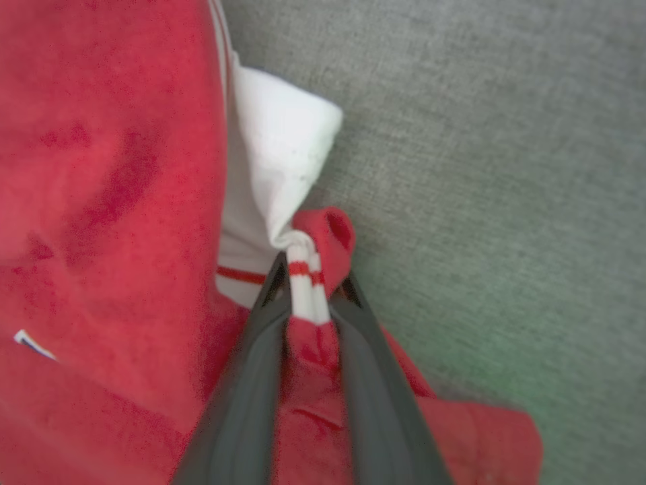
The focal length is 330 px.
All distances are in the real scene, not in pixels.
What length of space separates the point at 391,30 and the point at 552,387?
10.2 cm

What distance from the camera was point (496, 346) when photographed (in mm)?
90

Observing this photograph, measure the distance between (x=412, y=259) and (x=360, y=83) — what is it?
48 mm

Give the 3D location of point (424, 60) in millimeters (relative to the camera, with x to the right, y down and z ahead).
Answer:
(25, -45, 81)

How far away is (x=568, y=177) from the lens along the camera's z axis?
0.080m

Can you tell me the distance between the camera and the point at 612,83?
0.075 metres

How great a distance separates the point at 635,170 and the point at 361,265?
6.8 centimetres

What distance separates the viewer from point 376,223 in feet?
0.293

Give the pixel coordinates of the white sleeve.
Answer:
(274,155)

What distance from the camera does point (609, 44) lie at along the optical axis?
7.4 centimetres

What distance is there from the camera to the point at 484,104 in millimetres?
80

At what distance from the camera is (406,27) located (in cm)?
8.0

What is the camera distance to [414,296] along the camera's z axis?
0.299 ft

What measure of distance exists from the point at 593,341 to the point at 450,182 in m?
0.055

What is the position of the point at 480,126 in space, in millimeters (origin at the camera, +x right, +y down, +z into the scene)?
(38, -28, 81)
